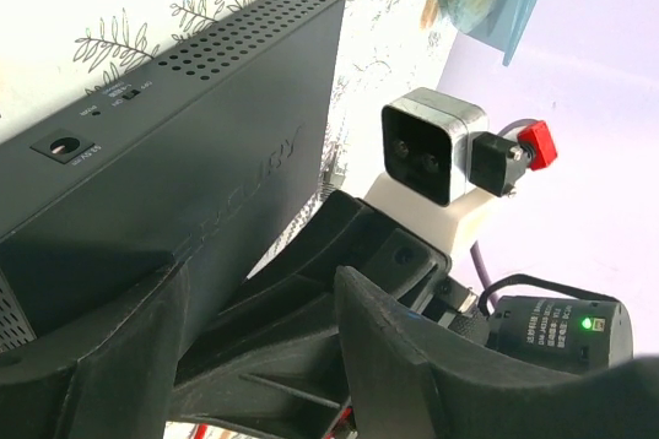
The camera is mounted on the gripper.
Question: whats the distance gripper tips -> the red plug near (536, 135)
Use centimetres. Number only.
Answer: 13.3

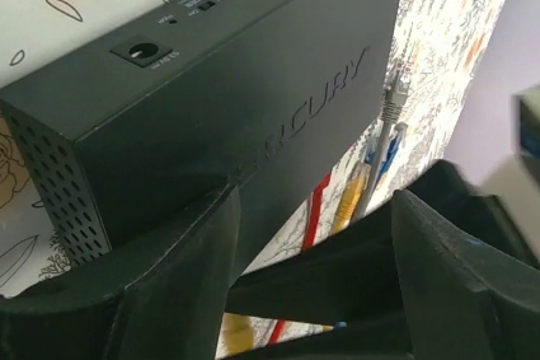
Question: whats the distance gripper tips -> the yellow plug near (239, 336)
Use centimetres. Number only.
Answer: 12.8

